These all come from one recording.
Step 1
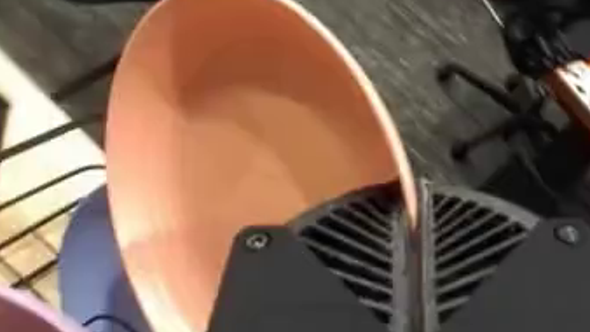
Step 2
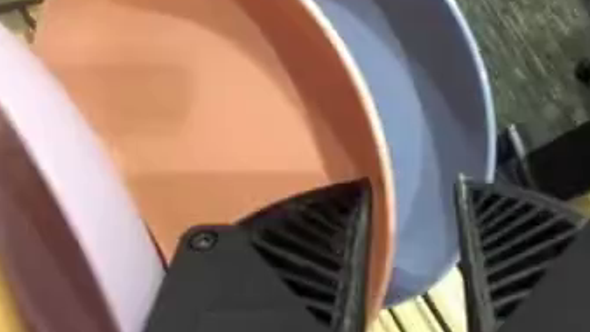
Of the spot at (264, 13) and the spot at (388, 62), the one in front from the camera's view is the spot at (264, 13).
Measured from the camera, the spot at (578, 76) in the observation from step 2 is 2.0 m away.
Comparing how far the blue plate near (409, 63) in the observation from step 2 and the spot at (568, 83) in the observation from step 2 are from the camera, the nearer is the blue plate near (409, 63) in the observation from step 2.
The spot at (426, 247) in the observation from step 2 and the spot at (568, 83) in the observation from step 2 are 1.9 m apart.
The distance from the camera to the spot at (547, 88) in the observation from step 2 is 1.9 m.
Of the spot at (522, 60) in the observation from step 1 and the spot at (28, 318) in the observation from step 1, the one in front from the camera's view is the spot at (28, 318) in the observation from step 1.
